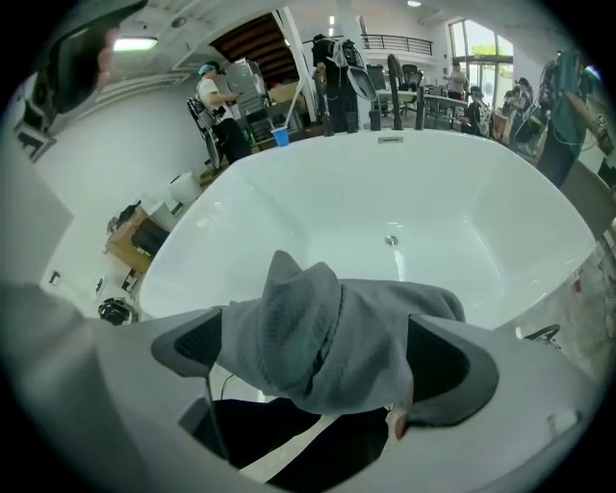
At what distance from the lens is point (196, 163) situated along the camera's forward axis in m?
2.481

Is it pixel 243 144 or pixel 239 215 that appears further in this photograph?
pixel 243 144

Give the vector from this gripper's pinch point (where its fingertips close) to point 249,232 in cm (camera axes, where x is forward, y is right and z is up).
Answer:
(49.7, -26.2, 10.2)

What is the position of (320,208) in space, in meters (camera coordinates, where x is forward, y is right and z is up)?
(0.712, 0.044, 0.176)

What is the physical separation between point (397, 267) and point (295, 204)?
0.579m

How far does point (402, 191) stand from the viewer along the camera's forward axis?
0.593 metres

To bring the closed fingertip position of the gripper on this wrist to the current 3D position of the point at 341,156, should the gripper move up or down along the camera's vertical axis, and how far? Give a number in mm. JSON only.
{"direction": "up", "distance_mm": 420}

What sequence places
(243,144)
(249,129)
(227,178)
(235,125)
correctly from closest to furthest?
(227,178) → (235,125) → (243,144) → (249,129)

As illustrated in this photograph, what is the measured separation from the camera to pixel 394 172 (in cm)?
55.1

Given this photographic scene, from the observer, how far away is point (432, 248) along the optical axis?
0.589 metres

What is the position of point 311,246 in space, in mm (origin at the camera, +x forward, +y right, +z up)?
(780, 0, -13)

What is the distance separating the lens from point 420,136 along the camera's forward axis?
437 mm

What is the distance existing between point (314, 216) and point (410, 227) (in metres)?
0.513

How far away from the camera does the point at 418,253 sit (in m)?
0.601

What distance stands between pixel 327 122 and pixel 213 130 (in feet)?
5.067

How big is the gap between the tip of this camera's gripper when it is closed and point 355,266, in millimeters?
594

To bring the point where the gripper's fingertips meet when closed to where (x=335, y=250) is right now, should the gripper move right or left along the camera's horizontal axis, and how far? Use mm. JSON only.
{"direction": "right", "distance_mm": 130}

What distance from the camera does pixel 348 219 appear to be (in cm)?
72.7

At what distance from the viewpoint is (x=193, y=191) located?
2032 millimetres

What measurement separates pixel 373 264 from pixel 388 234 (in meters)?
0.182

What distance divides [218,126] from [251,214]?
1465 mm

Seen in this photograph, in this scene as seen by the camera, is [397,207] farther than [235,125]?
No

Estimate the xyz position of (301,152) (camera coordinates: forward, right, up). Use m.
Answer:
(0.559, -0.041, 0.389)

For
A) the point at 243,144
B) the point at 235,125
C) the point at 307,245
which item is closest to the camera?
the point at 307,245

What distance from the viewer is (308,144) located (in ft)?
1.760

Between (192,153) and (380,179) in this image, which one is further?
(192,153)

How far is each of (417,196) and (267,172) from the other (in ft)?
2.403
